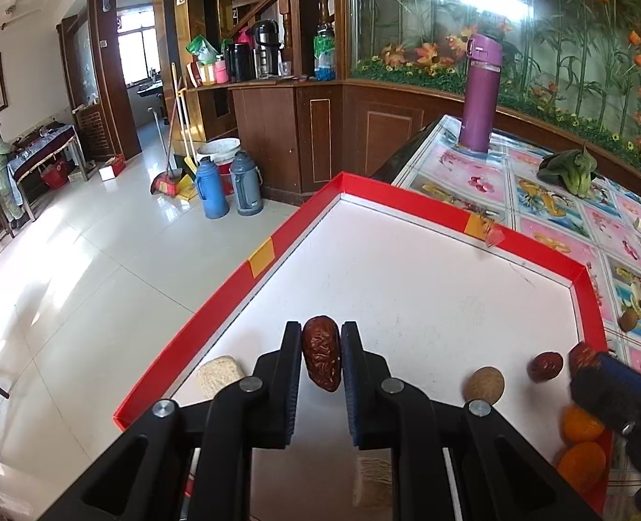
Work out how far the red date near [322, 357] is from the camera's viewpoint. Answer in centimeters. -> Approximately 11.1 centimeters.
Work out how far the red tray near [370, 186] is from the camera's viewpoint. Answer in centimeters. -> Approximately 25.7 centimeters.
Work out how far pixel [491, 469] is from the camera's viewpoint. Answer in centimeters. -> Approximately 4.3 centimeters.
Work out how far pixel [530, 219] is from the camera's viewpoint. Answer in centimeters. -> Approximately 28.6 centimeters.
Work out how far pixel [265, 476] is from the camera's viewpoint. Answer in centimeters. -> Approximately 10.7 centimeters.
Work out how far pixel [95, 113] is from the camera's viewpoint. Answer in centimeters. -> Approximately 239.6 centimeters.
